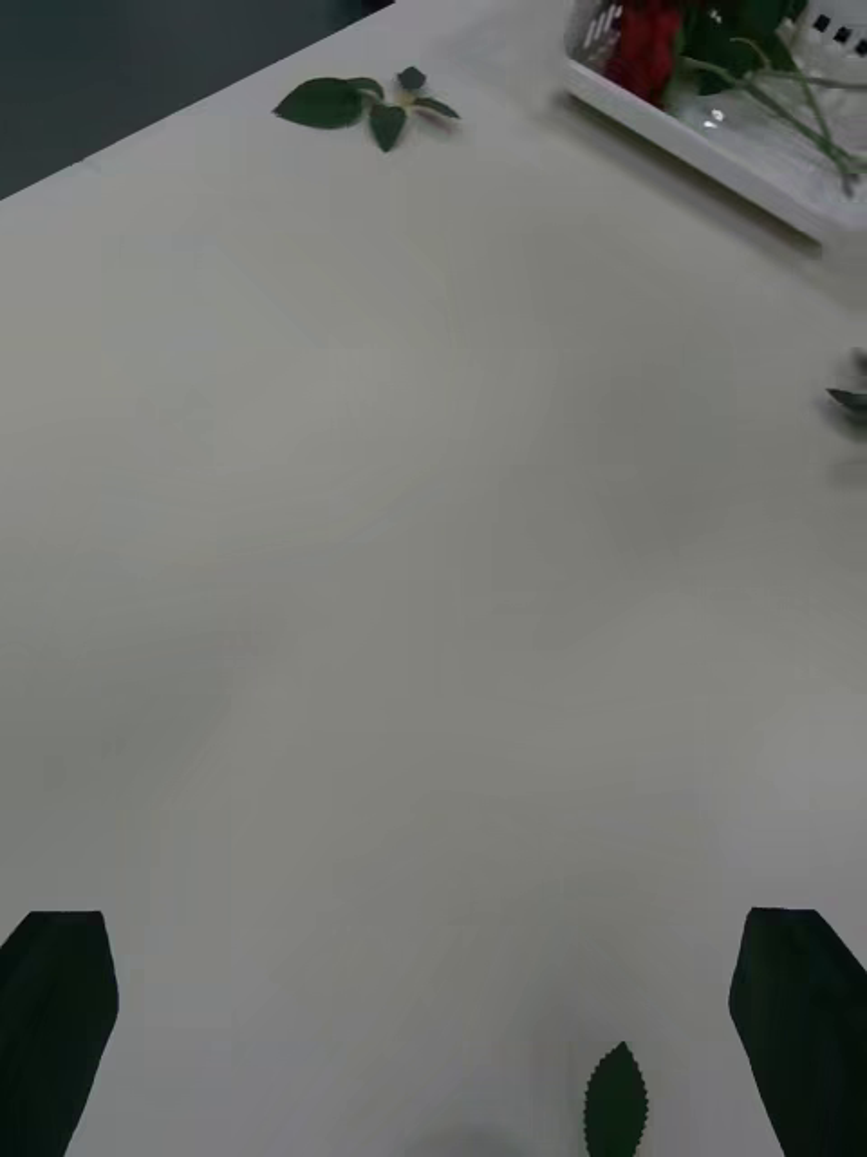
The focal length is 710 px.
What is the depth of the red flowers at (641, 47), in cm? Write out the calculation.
True span ≈ 5.8 cm
Edges: (616, 41), (674, 55)
Span in the image = √((674 − 616)² + (55 − 41)²) = 60 px
Depth = focal length × true span / span in the image = 710 × 5.8 / 60 = 68.6 cm
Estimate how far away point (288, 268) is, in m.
0.508
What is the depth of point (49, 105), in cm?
163.3
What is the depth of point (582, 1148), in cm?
31.1
